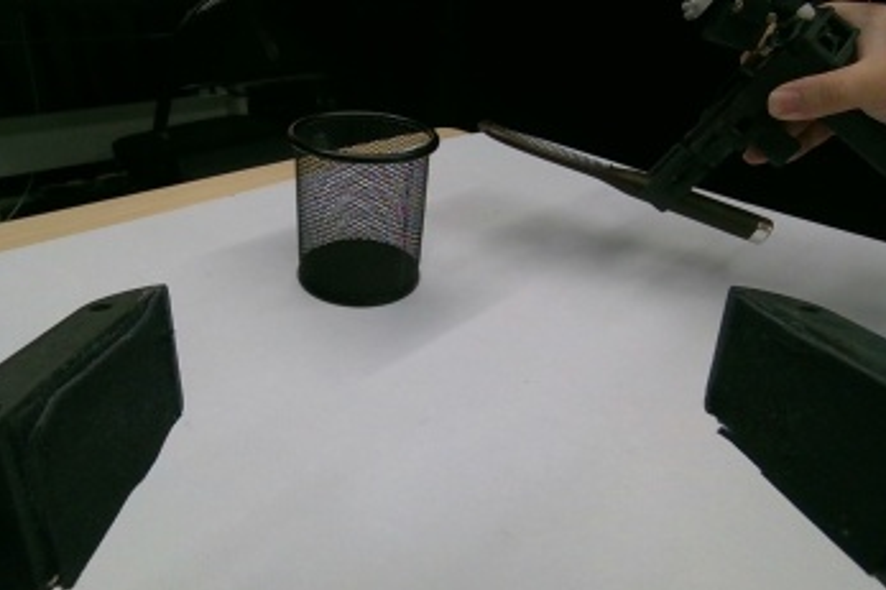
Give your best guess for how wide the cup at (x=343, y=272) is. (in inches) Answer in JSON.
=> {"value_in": 3.0}
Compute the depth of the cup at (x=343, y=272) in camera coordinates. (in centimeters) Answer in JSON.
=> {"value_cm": 34.1}
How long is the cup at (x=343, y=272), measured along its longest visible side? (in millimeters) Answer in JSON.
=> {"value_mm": 128}
